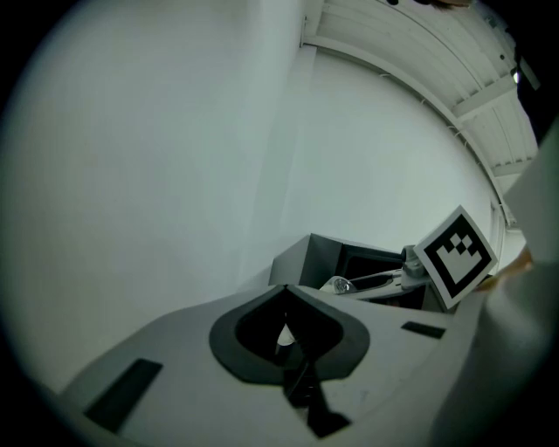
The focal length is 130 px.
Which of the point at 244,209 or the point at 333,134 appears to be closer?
the point at 244,209

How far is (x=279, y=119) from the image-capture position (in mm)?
637

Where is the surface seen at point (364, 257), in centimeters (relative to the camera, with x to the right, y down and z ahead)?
(25.5, 11.3, 36.3)

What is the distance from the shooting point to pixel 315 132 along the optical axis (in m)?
0.697

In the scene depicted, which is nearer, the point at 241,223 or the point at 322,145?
the point at 241,223

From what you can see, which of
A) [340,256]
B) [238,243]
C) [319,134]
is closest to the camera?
[340,256]

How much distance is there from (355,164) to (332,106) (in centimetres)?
45.0

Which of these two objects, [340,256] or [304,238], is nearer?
[340,256]

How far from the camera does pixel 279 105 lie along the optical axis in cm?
63.6

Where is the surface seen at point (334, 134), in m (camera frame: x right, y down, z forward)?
(0.327, -0.549, 0.702)

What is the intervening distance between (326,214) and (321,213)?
0.084 ft

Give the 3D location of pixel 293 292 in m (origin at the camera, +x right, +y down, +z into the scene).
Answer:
(0.008, 0.055, 0.095)

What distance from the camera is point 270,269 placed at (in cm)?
63.1

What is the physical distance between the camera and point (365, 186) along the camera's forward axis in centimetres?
71.0

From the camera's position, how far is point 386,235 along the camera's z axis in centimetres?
71.6

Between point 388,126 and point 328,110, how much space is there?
50.1cm

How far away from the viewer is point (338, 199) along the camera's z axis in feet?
2.317

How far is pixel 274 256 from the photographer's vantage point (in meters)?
0.703

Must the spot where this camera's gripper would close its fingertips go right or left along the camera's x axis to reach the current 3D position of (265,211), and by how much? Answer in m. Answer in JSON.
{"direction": "left", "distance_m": 0.092}

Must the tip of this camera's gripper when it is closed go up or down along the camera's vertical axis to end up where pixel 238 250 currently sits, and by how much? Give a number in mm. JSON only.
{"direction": "down", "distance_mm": 74}

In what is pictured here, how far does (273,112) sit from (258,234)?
0.693 m

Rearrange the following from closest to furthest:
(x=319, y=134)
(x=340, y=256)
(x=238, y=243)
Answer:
(x=340, y=256)
(x=238, y=243)
(x=319, y=134)

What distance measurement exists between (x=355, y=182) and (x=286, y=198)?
0.428 meters

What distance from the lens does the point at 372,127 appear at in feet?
2.325

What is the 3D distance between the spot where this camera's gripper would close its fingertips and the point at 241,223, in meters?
0.500

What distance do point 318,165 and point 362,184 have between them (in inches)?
11.49

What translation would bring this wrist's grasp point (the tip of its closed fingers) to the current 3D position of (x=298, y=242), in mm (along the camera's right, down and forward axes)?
(78, 58, 594)
